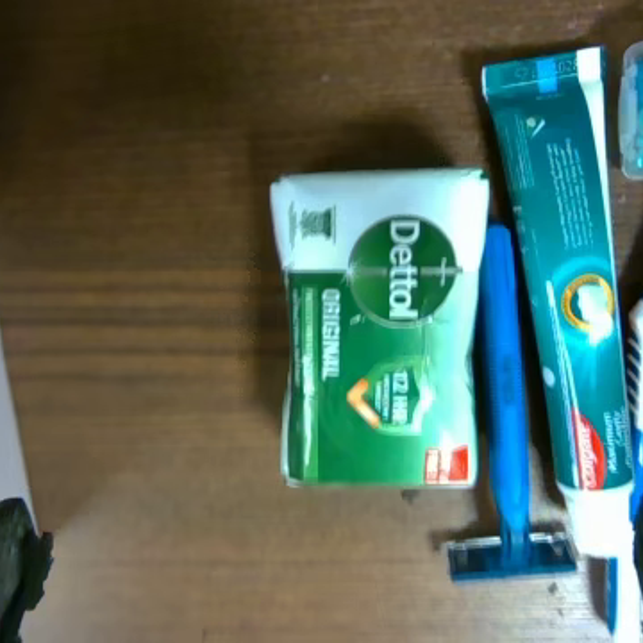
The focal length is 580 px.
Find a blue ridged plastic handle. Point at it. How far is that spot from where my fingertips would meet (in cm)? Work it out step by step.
Where the fingertips would meet: at (311, 532), depth ≈ 9.5 cm
Blue ridged plastic handle: at (499, 265), depth ≈ 16.5 cm
Ahead = object depth - fingertip depth = 16.5 - 9.5 = 7.0 cm
Right of the fingertips ≈ 5.3 cm
Down from the fingertips ≈ -5.0 cm
Total distance = sqrt(ahead^2 + right^2 + down^2) = sqrt(7.0^2 + 5.3^2 + (-5.0)^2) = 10.1 cm
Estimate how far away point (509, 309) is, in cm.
16.6
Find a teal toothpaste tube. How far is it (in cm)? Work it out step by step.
Location: (542, 90)
Opposite edges: (542, 57), (577, 547)
Apparent size = sqrt((577 - 542)^2 + (547 - 57)^2) = 491 px
Physical size ≈ 14.4 cm
Depth = focal length * physical size / apparent size = 580 * 14.4 / 491 = 17.0 cm
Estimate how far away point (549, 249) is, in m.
0.16
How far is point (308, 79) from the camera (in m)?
0.17
